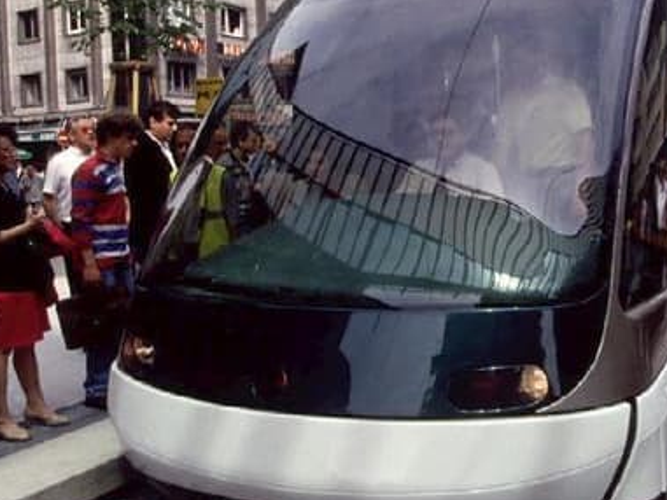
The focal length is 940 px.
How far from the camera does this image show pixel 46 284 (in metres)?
5.50

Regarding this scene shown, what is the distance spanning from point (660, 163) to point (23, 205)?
3.44 metres

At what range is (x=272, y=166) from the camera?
13.1 ft

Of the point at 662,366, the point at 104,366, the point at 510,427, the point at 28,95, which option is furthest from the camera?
the point at 28,95

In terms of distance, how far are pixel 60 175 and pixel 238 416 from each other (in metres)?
3.87

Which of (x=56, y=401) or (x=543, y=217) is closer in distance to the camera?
(x=543, y=217)

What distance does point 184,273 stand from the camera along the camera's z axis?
12.7 feet

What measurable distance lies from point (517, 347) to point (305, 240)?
0.97 metres

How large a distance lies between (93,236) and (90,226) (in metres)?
0.07

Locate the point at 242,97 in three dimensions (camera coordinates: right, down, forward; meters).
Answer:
(-0.41, -0.71, 4.38)

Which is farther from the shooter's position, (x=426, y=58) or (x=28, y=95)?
(x=28, y=95)

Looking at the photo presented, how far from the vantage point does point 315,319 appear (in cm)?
332

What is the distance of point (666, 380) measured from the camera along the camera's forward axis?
3611 mm

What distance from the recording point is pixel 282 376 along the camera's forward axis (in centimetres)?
331

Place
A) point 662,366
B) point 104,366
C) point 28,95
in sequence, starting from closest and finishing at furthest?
1. point 662,366
2. point 104,366
3. point 28,95

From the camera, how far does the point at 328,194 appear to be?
373 centimetres

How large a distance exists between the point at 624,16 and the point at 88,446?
133 inches

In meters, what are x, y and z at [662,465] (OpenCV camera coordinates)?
(1.23, 0.81, 3.44)

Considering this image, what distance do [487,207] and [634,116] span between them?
0.71m

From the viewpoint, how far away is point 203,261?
3.87 m

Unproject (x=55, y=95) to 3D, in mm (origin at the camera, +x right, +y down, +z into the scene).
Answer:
(-11523, -6497, 40585)

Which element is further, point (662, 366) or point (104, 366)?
point (104, 366)

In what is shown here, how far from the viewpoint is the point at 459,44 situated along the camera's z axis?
12.7ft
